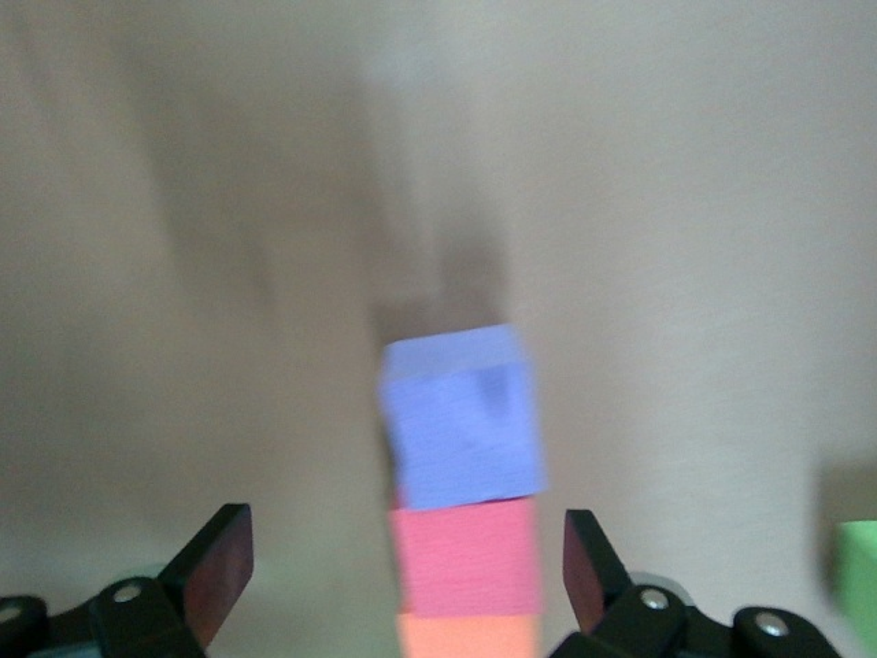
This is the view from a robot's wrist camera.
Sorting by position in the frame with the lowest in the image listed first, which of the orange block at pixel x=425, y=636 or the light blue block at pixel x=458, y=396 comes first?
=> the orange block
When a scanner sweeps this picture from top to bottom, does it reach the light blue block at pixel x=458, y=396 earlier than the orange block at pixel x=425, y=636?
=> yes
